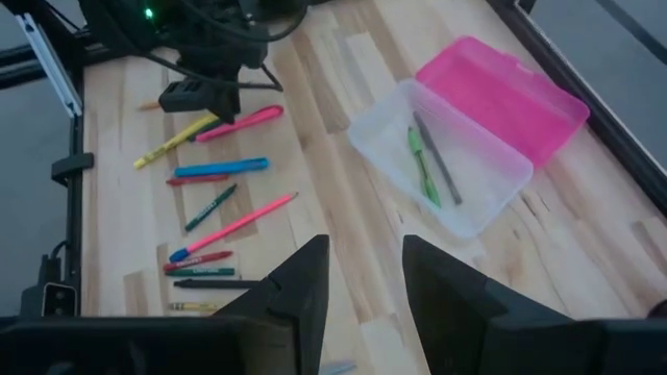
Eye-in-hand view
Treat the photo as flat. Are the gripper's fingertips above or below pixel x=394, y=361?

Above.

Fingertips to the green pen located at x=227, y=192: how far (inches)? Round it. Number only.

15

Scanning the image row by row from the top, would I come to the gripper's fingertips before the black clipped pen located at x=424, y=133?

No.

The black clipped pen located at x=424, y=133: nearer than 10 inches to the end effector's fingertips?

No.

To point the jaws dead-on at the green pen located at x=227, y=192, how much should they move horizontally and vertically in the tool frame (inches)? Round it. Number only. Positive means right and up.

(-6, -4)

